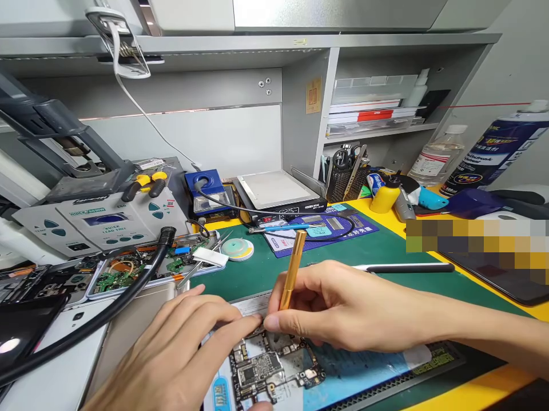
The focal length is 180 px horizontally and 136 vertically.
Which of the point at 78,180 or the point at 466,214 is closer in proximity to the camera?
the point at 78,180

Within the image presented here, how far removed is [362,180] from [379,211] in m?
0.091

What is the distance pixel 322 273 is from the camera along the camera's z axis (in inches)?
5.82

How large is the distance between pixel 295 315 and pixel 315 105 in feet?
1.335

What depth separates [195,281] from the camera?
0.259 m

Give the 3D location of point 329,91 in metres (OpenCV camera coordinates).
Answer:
(0.089, -0.249, 0.309)

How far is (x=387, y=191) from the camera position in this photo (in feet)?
1.177

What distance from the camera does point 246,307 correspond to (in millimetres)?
192

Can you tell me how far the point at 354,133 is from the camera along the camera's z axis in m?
0.383

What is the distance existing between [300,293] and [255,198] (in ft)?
0.776

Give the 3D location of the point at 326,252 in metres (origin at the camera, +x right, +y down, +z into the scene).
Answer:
(0.082, 0.100, 0.301)

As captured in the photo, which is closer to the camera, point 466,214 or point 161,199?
point 161,199

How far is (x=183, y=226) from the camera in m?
0.306

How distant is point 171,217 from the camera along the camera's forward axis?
0.287 m

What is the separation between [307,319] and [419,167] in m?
0.518

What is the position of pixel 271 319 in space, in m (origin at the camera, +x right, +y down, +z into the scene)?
(-0.003, 0.124, 0.149)

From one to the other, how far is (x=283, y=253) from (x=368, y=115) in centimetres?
36.9

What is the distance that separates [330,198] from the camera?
0.415m

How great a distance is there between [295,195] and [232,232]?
155 mm

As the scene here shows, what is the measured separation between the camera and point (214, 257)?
265 mm
